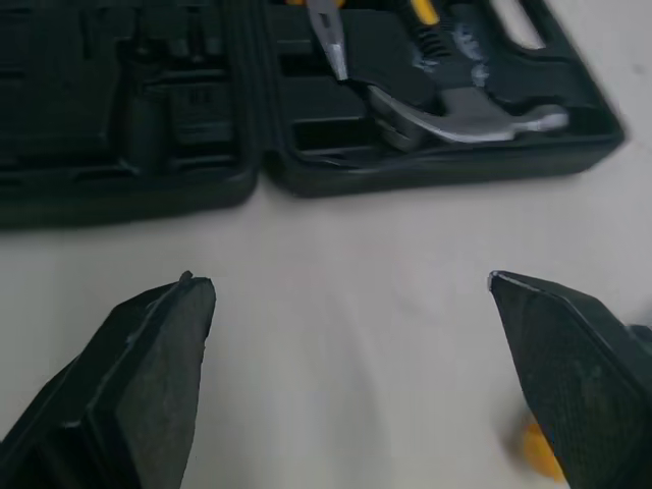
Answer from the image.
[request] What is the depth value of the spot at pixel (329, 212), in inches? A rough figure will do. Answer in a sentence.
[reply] Looking through the camera, the spot at pixel (329, 212) is about 8 in away.
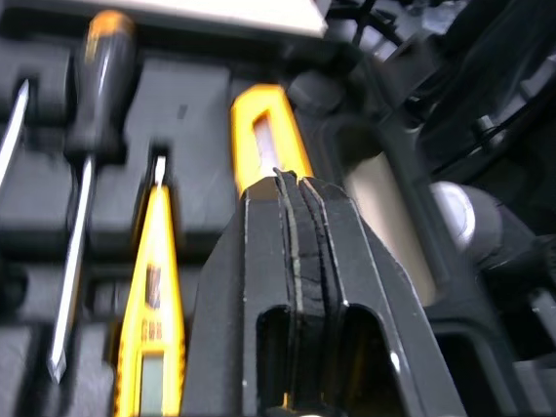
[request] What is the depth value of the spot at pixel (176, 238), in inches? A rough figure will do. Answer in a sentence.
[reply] Looking through the camera, the spot at pixel (176, 238) is about 5 in away.
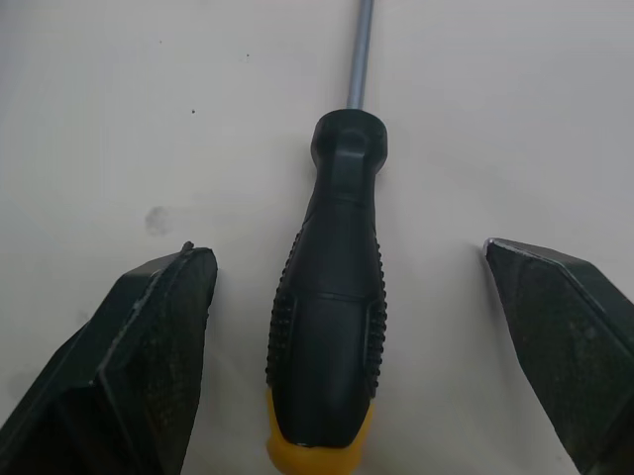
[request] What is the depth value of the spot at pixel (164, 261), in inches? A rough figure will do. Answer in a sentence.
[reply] Looking through the camera, the spot at pixel (164, 261) is about 3 in away.
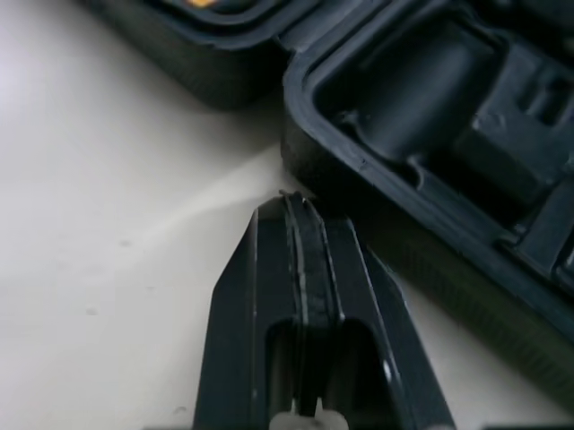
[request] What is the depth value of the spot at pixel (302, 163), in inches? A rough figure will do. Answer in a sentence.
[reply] Looking through the camera, the spot at pixel (302, 163) is about 4 in away.
